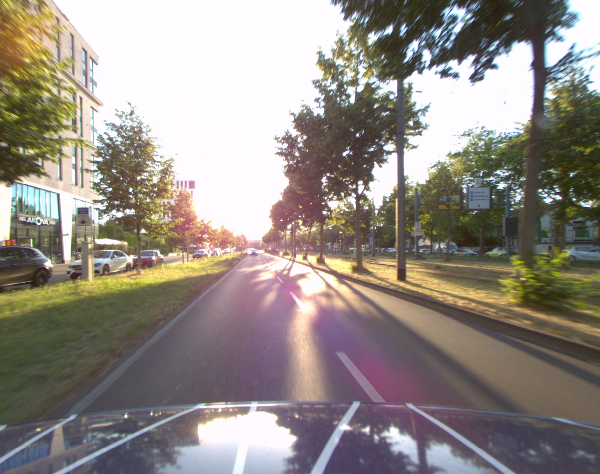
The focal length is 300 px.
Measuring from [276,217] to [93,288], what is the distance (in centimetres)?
3773

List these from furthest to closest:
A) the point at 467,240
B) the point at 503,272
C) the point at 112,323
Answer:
the point at 467,240 > the point at 503,272 > the point at 112,323

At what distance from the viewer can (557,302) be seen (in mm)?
6456

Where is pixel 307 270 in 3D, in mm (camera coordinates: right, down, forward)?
(288, 2256, 20141)

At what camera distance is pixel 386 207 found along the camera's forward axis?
3691 cm

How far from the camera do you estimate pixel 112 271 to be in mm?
15115

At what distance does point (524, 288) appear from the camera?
271 inches

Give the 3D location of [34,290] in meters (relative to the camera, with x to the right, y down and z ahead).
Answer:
(-9.88, 1.96, 9.74)

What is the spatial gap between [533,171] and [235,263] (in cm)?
2558

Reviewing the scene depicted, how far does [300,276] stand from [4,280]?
1255 cm

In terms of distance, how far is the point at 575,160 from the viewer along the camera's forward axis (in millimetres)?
16353

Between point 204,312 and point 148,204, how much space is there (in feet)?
32.1

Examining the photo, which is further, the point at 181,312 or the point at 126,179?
the point at 126,179

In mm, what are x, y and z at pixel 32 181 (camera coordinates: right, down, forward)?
(-6725, -1408, 6713)

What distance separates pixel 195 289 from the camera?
1065 centimetres

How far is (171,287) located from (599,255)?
36291 mm

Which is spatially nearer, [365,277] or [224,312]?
[224,312]

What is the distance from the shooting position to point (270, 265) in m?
25.8

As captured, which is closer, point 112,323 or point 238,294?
point 112,323

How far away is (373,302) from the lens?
895cm

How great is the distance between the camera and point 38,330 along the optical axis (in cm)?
512

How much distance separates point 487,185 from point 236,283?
1420 inches

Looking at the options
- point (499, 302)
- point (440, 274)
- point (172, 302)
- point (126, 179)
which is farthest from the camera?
point (440, 274)
